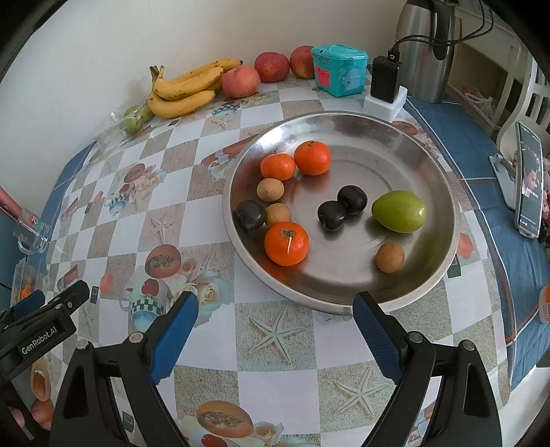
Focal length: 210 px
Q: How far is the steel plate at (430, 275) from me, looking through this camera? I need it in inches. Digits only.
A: 5.1
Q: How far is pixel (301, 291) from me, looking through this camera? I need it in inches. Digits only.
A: 5.8
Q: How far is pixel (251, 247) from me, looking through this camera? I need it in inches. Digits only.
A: 6.8
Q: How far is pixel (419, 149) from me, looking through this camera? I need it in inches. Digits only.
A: 7.3
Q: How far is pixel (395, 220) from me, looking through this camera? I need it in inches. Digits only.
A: 6.4
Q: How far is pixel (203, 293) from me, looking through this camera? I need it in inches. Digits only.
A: 7.4
